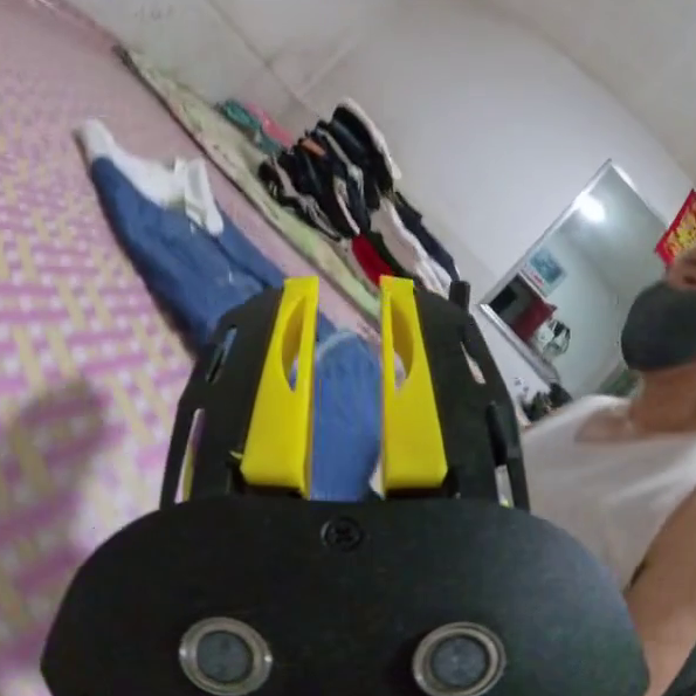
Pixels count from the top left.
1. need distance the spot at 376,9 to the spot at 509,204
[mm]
Around 2034 millimetres
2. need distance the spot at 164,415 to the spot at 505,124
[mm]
Around 2725 millimetres
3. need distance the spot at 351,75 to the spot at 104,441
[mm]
Around 2933 millimetres
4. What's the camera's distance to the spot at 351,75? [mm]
Around 2067 millimetres
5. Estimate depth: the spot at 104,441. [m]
Around 0.220 metres
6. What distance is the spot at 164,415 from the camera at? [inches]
Around 11.1 inches
